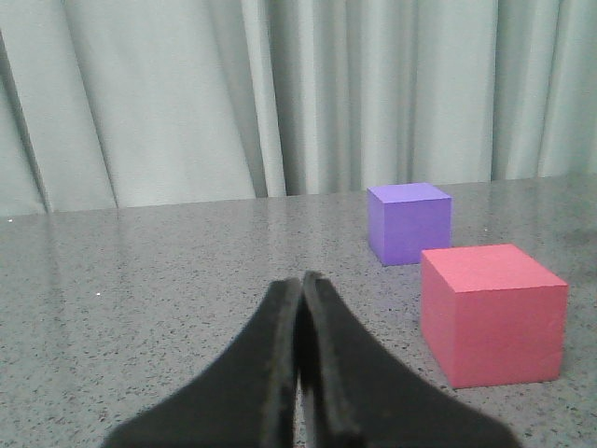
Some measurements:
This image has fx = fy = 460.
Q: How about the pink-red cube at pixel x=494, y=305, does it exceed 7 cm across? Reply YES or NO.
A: YES
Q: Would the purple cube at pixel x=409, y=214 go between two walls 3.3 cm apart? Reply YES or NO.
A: NO
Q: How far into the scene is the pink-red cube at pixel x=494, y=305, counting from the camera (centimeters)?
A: From where the picture was taken, the pink-red cube at pixel x=494, y=305 is about 24.2 cm away.
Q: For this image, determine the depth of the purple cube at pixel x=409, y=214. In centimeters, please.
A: The purple cube at pixel x=409, y=214 is at a depth of 40.3 cm.
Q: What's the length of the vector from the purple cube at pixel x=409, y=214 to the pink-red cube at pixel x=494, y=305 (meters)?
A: The actual distance between the purple cube at pixel x=409, y=214 and the pink-red cube at pixel x=494, y=305 is close to 0.167 m.
